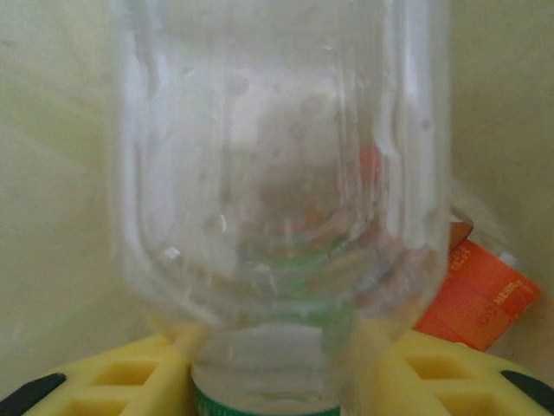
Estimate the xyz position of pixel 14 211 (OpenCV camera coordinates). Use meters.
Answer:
(-0.091, 0.001, 0.116)

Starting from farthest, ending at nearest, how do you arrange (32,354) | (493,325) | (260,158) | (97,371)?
(493,325) → (32,354) → (260,158) → (97,371)

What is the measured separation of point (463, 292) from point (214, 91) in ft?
0.638

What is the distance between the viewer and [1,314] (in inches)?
4.60

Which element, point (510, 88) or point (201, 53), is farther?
point (510, 88)

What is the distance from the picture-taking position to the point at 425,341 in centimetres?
7.5

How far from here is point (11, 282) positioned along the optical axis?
0.389 feet

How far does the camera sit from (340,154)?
0.368 ft

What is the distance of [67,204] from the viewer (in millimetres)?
133

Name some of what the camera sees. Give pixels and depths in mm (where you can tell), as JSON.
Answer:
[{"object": "orange-labelled bottle", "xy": [480, 294], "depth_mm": 208}, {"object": "clear plastic bottle", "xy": [277, 173]}]

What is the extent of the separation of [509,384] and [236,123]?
0.304 feet

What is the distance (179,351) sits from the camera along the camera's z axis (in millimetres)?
73

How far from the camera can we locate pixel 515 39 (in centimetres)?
12.6

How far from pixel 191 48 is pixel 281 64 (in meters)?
0.029

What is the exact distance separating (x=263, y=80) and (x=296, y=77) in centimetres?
1.1

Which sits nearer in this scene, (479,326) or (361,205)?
(361,205)

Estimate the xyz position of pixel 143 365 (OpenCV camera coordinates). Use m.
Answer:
(-0.028, 0.033, 0.070)

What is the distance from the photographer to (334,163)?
111mm
